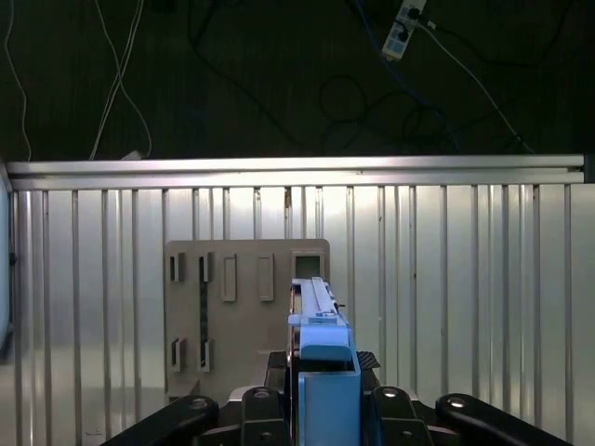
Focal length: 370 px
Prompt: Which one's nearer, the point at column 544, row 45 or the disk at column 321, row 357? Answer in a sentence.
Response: Between the point at column 544, row 45 and the disk at column 321, row 357, the one that comes first in depth is the disk at column 321, row 357.

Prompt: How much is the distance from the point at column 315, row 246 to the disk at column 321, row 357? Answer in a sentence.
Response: The Euclidean distance from the point at column 315, row 246 to the disk at column 321, row 357 measures 34 cm.

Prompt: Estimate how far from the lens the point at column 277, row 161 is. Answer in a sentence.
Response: From where the picture was taken, the point at column 277, row 161 is about 48 cm away.

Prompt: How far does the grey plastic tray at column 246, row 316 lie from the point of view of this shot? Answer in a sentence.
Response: The distance between the lens and the grey plastic tray at column 246, row 316 is 47 cm.

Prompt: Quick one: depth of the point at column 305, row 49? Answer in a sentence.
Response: The depth of the point at column 305, row 49 is 131 cm.

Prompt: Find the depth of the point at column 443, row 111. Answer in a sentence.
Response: The camera's distance to the point at column 443, row 111 comes out to 130 cm.

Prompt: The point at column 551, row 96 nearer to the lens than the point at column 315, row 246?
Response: No.

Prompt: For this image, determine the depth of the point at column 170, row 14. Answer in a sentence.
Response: Relative to the camera, the point at column 170, row 14 sits at a depth of 132 cm.

